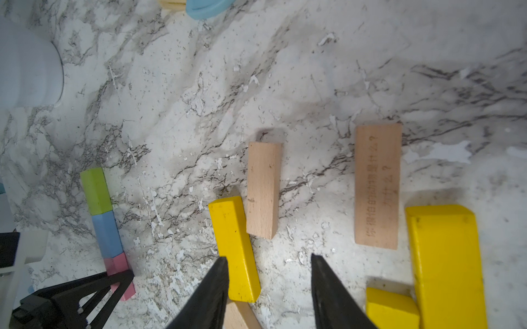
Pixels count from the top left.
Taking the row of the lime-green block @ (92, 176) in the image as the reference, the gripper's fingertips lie below it.
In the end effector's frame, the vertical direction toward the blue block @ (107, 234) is down.
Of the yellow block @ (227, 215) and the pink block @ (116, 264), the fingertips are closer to the yellow block.
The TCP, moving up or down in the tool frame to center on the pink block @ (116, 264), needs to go 15 cm down.
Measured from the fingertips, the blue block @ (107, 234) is 28 cm away.
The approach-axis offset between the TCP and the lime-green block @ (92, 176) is 15 cm.
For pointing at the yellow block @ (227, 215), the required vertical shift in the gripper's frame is down.
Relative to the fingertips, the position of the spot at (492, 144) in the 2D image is higher.
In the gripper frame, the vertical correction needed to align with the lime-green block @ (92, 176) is 4 cm down.
